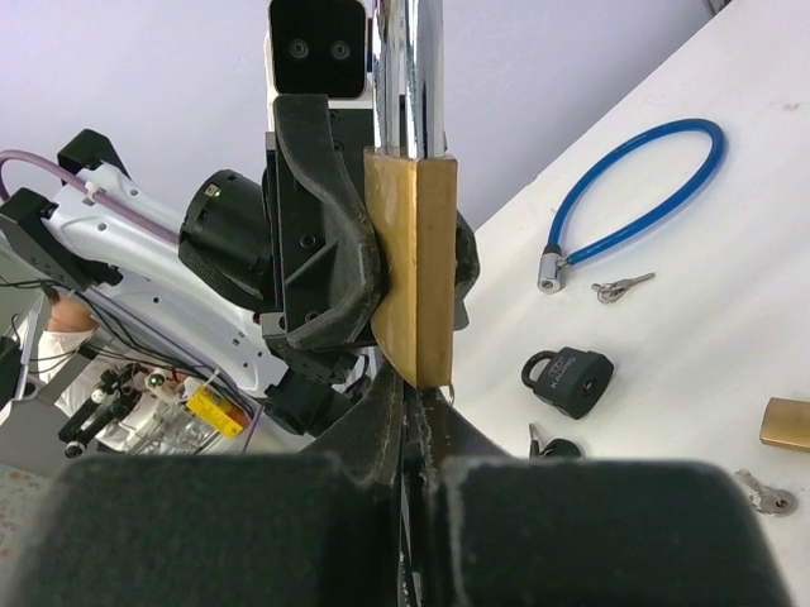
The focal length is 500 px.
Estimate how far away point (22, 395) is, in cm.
67.2
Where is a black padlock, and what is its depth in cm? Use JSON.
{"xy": [575, 378], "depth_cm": 39.7}
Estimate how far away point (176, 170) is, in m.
0.75
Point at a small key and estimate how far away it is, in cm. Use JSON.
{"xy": [611, 291], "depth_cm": 46.8}
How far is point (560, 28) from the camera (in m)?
0.72
